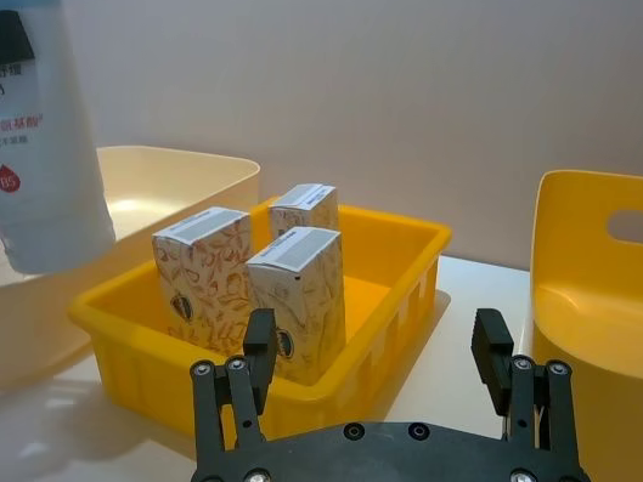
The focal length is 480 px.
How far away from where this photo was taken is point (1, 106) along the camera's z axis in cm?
20.3

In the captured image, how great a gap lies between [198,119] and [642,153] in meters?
0.48

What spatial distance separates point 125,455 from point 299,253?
0.15 metres

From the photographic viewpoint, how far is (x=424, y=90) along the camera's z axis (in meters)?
0.47

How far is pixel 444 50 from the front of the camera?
0.44 meters

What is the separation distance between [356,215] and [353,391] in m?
0.20

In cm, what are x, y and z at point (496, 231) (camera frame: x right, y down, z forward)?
(18.2, -1.0, 48.8)

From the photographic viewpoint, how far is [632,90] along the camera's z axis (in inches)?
15.33

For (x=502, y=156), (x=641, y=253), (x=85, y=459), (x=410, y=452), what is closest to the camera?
(x=410, y=452)

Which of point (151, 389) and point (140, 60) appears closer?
point (151, 389)

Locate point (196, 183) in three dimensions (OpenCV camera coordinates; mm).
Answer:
(-158, -73, 614)

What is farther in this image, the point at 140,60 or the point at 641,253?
the point at 140,60

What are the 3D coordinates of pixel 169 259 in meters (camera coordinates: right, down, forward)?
(-0.097, 0.012, 0.312)

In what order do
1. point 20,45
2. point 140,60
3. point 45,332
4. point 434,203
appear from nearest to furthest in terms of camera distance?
point 20,45, point 45,332, point 434,203, point 140,60

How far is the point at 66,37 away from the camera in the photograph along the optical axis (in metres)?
0.21

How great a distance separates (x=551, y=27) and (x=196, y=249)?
1.149ft

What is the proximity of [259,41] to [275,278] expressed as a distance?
0.35 meters

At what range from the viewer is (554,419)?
5.11 inches

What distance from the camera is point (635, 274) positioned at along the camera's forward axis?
16.22 inches

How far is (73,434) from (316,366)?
15.3cm

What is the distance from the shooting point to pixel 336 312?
314 millimetres

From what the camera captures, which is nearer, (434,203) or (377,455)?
(377,455)

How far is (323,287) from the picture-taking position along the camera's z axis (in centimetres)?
29.3
